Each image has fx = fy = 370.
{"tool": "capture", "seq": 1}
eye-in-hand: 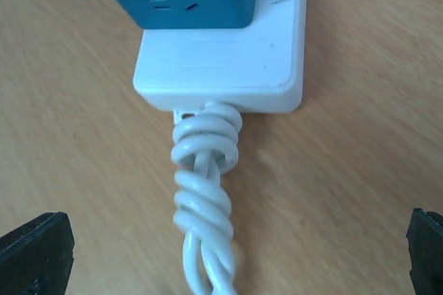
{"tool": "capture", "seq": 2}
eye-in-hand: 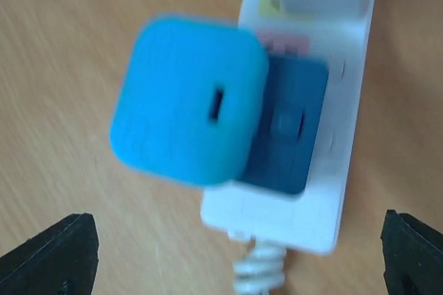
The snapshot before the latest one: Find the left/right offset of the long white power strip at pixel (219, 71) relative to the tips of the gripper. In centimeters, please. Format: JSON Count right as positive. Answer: {"right_cm": -1}
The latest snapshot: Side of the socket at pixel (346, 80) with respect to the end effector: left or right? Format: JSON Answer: {"answer": "right"}
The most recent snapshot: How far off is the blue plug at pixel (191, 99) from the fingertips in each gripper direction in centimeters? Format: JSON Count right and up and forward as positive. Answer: {"right_cm": -2, "up_cm": 1, "forward_cm": 6}
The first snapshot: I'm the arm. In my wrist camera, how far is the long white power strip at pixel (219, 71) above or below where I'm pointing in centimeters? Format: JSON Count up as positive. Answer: {"up_cm": 1}
